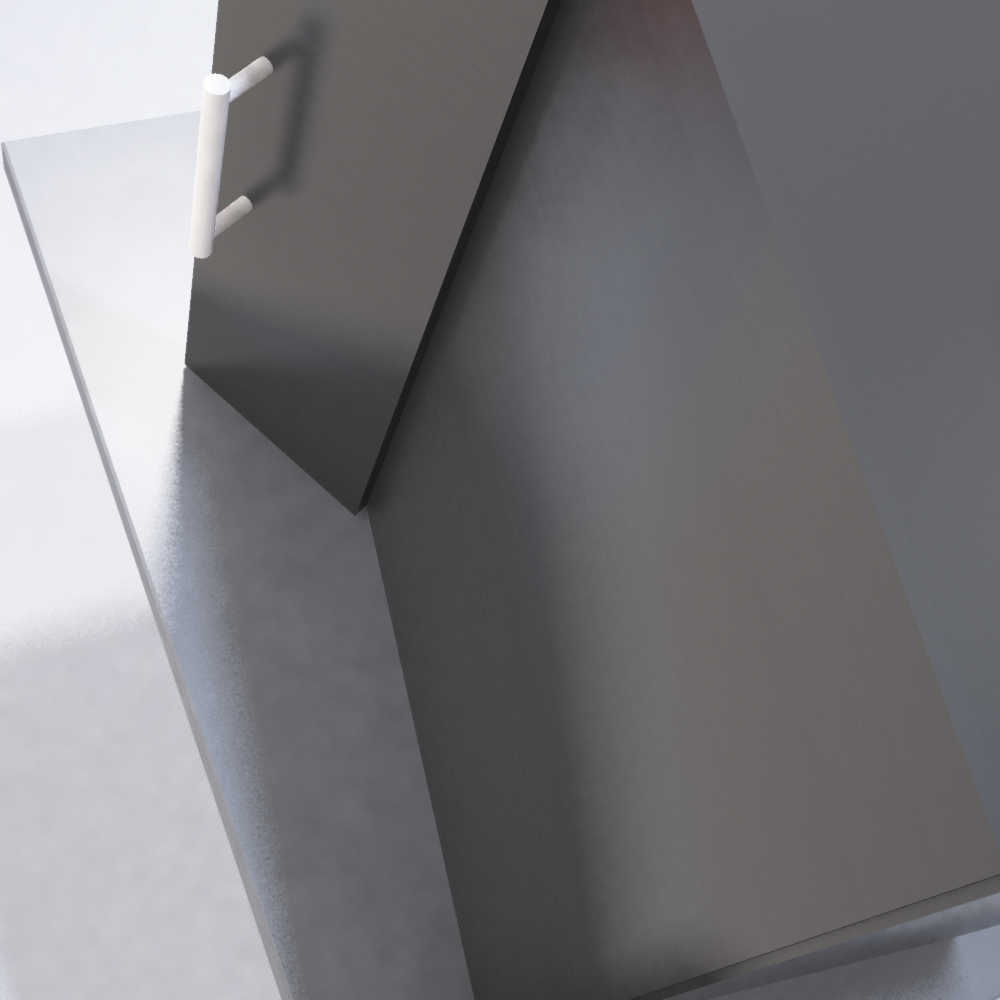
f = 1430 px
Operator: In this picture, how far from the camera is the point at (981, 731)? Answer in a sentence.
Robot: The point at (981, 731) lies at roughly 0.325 m from the camera.
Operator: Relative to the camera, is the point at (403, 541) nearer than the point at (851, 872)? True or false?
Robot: false
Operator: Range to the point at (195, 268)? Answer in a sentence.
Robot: In camera coordinates, the point at (195, 268) has a depth of 0.770 m.
